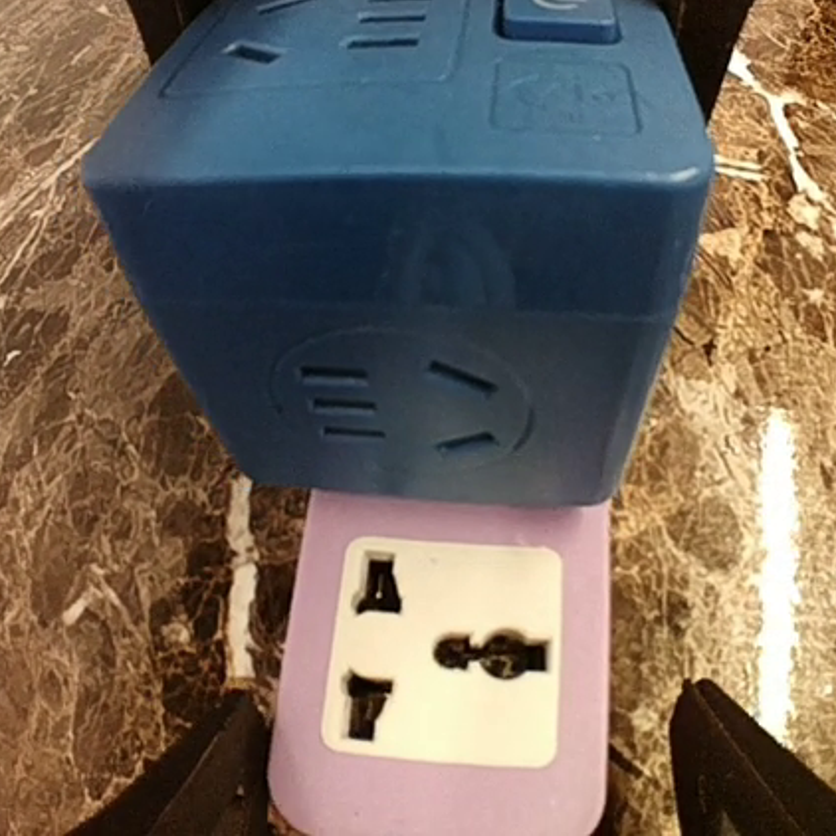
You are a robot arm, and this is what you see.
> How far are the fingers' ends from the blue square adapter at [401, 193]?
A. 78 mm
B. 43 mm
A.
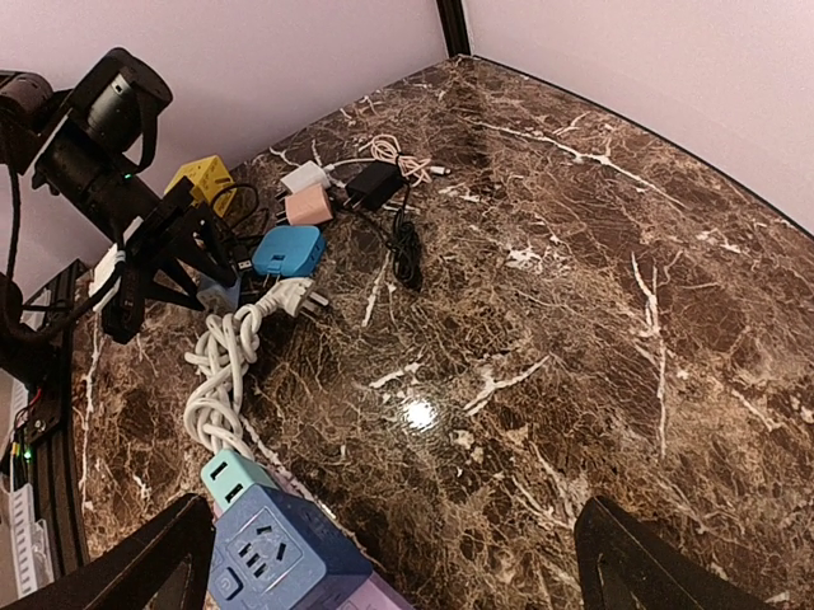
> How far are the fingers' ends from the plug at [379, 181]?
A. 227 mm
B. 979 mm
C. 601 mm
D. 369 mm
D.
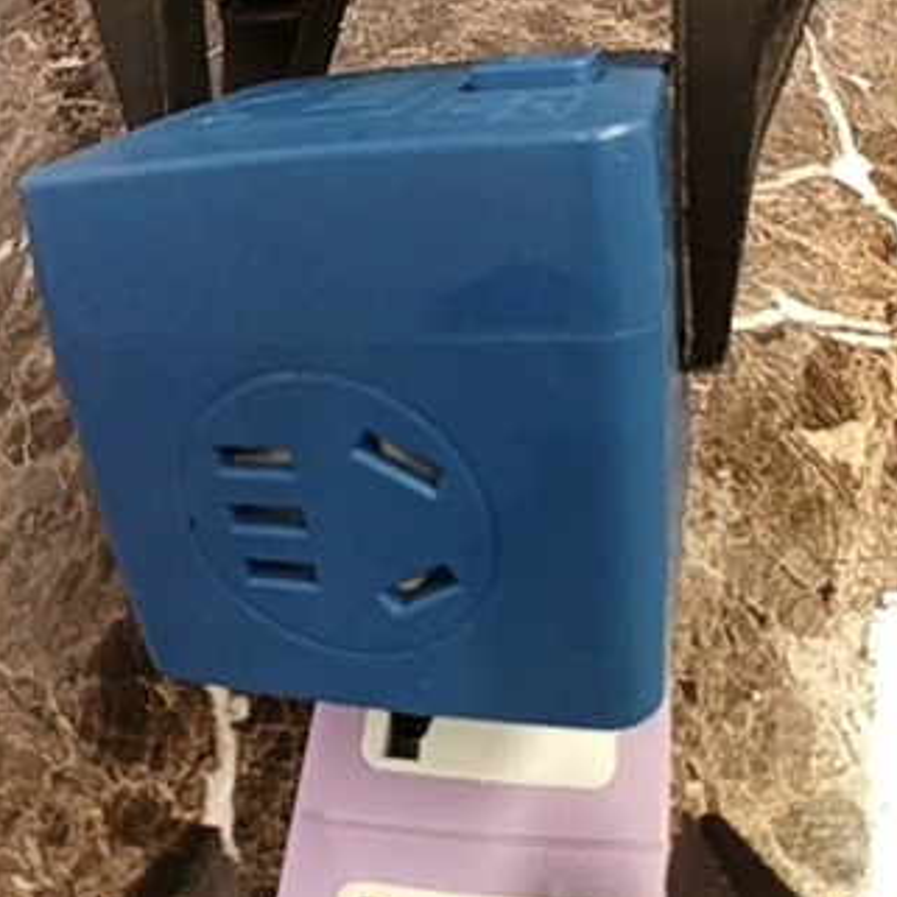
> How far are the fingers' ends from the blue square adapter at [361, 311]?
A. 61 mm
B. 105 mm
A.
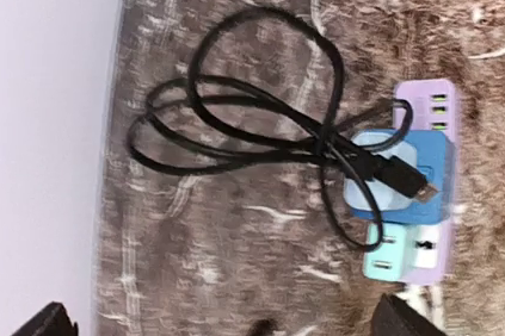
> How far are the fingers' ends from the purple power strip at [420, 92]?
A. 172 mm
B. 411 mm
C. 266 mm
C.
